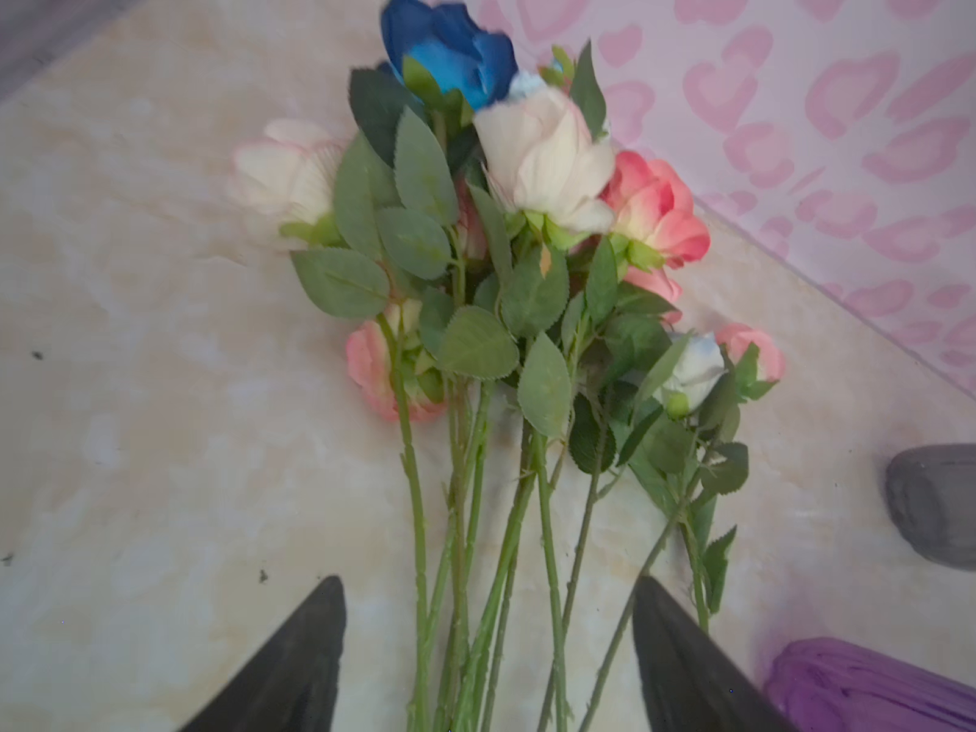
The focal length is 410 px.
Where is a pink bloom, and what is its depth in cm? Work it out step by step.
Pixel: (649, 196)
Endpoints: (639, 240), (678, 177)
Size in pixels = √((678 - 639)² + (240 - 177)²) = 74 px
Actual size ≈ 5.1 cm
Depth = focal length × actual size / size in pixels = 410 × 5.1 / 74 = 28.3 cm
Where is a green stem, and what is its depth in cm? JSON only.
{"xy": [417, 697], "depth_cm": 18.5}
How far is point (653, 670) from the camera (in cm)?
8.1
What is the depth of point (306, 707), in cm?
7.6
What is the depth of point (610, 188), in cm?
27.4
